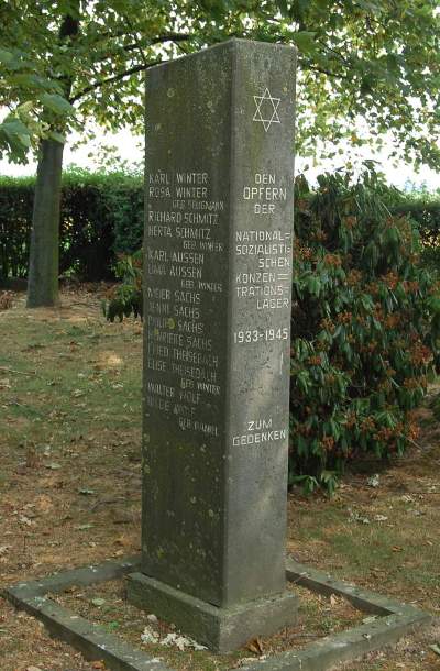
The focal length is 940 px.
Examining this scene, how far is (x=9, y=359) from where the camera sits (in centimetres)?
1074

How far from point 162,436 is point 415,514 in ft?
7.85

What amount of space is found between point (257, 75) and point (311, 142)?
13.7m

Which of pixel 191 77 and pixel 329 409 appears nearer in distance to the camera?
pixel 191 77

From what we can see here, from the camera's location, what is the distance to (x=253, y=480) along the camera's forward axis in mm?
4316

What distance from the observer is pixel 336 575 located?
5215 millimetres

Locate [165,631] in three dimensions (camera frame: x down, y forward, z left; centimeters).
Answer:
(140, 443, 26)

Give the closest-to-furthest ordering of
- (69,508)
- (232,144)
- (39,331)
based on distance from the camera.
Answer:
(232,144)
(69,508)
(39,331)

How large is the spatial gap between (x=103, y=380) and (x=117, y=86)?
568cm

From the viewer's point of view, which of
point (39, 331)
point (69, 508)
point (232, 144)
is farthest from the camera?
point (39, 331)

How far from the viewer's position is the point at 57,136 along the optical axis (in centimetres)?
494

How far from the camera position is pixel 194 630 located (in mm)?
4320

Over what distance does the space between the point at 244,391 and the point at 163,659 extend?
4.05 ft

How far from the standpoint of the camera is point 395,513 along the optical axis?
6.25m

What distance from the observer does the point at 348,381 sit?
638 centimetres

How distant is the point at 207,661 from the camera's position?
13.5 feet

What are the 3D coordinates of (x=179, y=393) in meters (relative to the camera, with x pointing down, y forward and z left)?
(0.27, 4.45, 0.19)

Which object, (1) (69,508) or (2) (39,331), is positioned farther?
(2) (39,331)

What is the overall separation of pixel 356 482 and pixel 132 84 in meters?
9.77

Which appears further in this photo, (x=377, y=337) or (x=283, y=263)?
(x=377, y=337)

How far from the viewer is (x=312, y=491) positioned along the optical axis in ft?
21.4

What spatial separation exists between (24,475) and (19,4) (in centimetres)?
604

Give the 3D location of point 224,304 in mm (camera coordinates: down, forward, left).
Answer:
(-139, 4145, -22)
